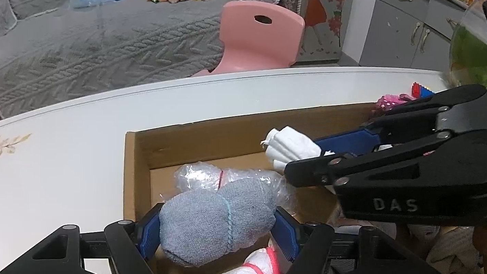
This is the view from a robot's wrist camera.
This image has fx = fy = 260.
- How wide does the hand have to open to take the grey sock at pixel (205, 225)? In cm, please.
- 3.3 cm
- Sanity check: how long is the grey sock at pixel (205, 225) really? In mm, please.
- 59 mm
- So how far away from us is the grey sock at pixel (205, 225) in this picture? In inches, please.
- 4.7 in
